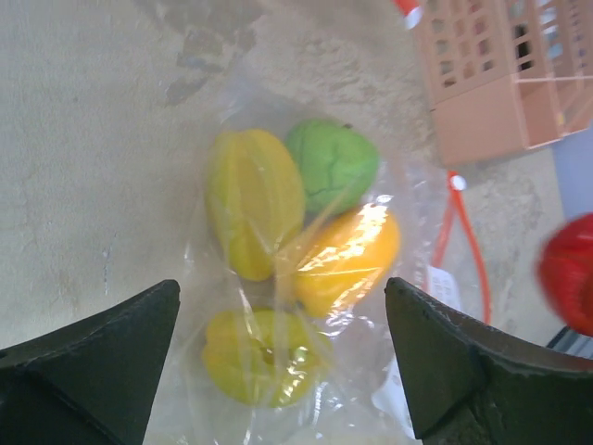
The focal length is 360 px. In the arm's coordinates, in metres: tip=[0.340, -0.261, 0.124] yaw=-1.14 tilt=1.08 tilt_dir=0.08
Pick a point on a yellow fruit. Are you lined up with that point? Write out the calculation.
Yellow fruit: at (254, 185)
Spot straight below the gripper: (197, 282)
Error right in the picture ≈ 0.013 m
Error up in the picture ≈ 0.055 m
Picture right, in the arm's axes = (cos(yaw), sin(yaw)) = (cos(-1.14), sin(-1.14)) = (0.418, -0.909)
Picture up, in the arm's axes = (-sin(yaw), cos(yaw)) = (0.909, 0.418)
Move = error right · picture right + error up · picture up = 0.013 · (0.418, -0.909) + 0.055 · (0.909, 0.418) = (0.055, 0.011) m
Target = tip + move = (0.340, -0.261) + (0.055, 0.011) = (0.395, -0.250) m
Distance to move = √(0.055² + 0.011²) = 0.056 m
Lined up (within 0.02 m)? 0.056 ≥ 0.02, so no
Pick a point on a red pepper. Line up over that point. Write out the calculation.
Red pepper: at (565, 271)
Spot straight below the gripper: (197, 282)
Error right in the picture ≈ 0.118 m
Error up in the picture ≈ 0.006 m
Picture right, in the arm's axes = (cos(yaw), sin(yaw)) = (cos(-1.14), sin(-1.14)) = (0.418, -0.909)
Picture up, in the arm's axes = (-sin(yaw), cos(yaw)) = (0.909, 0.418)
Move = error right · picture right + error up · picture up = 0.118 · (0.418, -0.909) + 0.006 · (0.909, 0.418) = (0.055, -0.105) m
Target = tip + move = (0.340, -0.261) + (0.055, -0.105) = (0.395, -0.366) m
Distance to move = √(0.055² + (-0.105)²) = 0.119 m
Lined up before moving (within 0.02 m)? 0.119 ≥ 0.02, so no
